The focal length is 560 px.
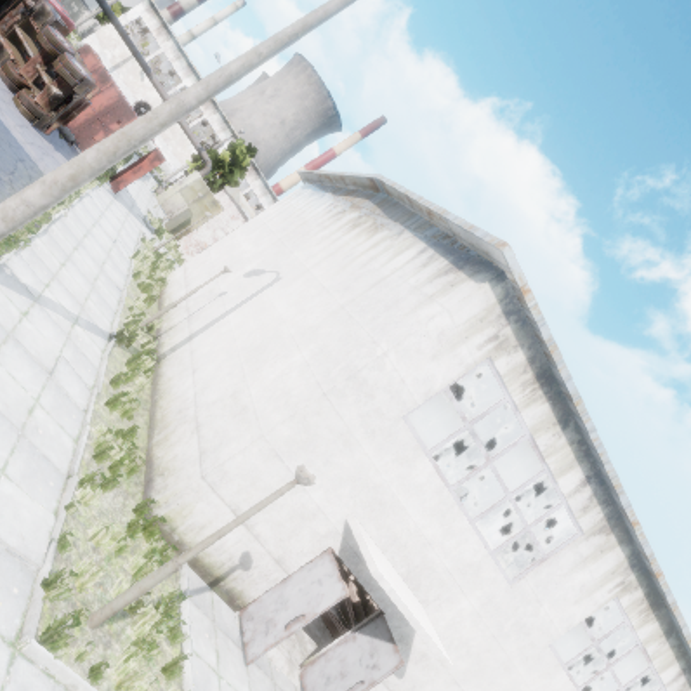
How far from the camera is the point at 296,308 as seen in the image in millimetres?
14011

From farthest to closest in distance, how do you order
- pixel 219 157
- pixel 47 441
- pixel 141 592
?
pixel 219 157 → pixel 47 441 → pixel 141 592

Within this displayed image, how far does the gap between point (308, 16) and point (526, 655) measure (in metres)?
15.2

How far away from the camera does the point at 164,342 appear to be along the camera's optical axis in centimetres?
1720

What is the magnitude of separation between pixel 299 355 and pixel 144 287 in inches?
413

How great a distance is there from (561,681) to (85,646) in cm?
1309

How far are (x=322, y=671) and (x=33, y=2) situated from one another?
25.6 m

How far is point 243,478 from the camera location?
10.5 m

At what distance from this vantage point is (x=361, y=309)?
12088 mm

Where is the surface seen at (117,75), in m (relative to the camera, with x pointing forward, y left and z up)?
(57.10, 25.22, 29.84)

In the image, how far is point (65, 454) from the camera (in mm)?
8919

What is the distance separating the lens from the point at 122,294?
17213mm

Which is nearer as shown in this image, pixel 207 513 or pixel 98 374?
pixel 207 513

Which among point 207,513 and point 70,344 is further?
point 70,344

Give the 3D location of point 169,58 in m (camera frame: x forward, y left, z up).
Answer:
(57.94, 19.72, 32.15)

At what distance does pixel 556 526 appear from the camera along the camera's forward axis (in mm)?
27274

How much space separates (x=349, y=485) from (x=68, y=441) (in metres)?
5.21

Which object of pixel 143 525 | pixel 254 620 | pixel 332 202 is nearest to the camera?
pixel 143 525

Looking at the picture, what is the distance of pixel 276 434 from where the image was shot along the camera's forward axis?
33.8 ft

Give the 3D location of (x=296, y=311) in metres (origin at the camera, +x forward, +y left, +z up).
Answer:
(13.84, 1.28, 0.91)

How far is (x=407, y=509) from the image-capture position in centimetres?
1185

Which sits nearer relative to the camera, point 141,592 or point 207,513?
point 141,592

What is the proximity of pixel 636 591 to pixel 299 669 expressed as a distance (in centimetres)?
856
